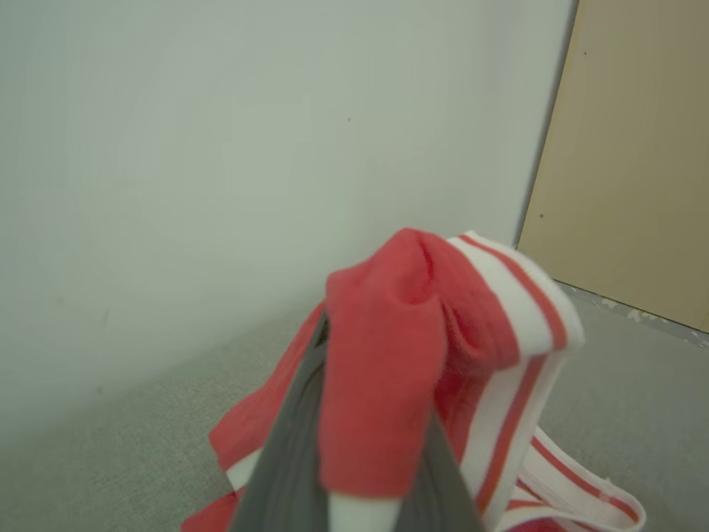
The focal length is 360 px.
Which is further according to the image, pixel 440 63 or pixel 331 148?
pixel 440 63

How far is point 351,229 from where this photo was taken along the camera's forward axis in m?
0.66

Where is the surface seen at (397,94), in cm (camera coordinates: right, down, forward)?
(7.0, -28.0, 59.9)

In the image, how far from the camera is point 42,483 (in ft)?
0.62

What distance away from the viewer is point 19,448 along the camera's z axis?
20.8 centimetres

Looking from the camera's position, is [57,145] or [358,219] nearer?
[57,145]

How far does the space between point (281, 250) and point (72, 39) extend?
34.2 cm

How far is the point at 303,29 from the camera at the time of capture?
45.7 cm

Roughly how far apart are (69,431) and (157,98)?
0.32m

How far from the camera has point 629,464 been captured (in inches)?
10.04

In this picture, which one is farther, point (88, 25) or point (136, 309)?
point (136, 309)

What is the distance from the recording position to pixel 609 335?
1.328ft

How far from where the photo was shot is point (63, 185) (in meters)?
0.33

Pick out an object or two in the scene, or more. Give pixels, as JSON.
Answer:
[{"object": "tan panel", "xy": [689, 148]}]

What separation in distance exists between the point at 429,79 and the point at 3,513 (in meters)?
0.72

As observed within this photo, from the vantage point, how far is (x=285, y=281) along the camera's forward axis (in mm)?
571

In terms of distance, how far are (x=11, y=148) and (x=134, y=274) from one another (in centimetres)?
16.8

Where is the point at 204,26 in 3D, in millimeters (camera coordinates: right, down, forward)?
(-157, -251, 377)
